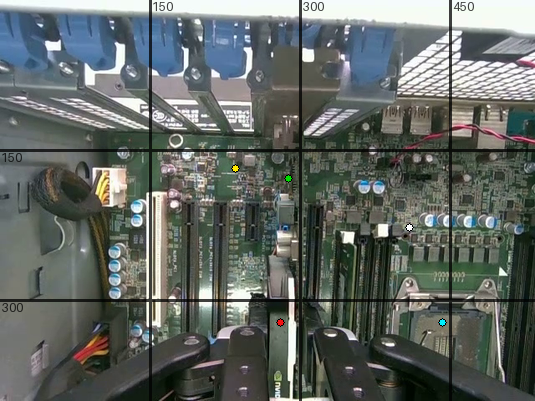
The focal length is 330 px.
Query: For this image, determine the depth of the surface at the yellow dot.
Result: 21.5 centimeters or so.
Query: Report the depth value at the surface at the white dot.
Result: 22.1 centimeters, roughly.
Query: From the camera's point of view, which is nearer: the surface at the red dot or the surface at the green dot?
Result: The surface at the red dot is closer.
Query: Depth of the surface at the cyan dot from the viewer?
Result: 22.6 centimeters, roughly.
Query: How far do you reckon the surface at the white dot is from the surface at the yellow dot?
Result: About 12.3 centimeters, straight-line.
